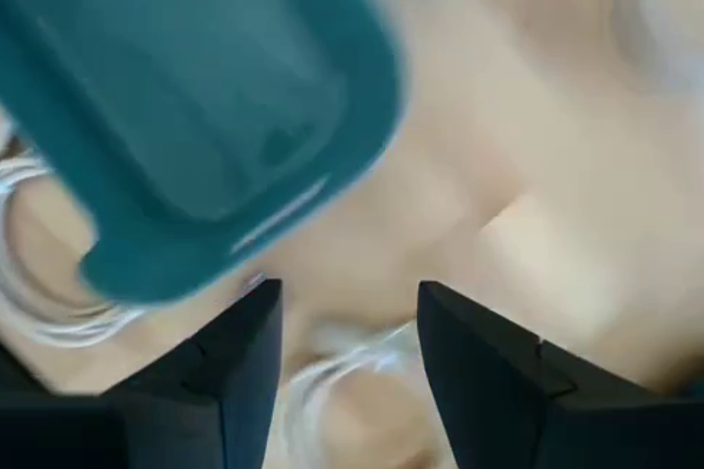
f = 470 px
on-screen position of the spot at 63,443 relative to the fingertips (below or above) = below
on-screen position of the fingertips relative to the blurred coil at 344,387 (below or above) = above
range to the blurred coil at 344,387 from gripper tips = 0.259 metres
